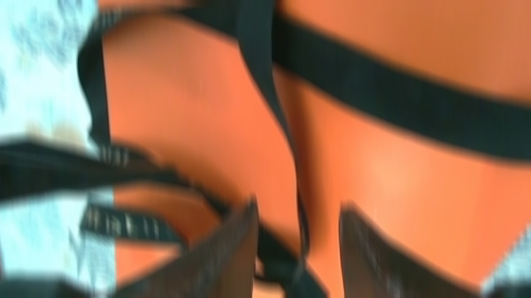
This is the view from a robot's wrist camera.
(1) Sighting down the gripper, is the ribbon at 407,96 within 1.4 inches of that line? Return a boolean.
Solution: false
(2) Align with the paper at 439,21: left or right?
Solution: right
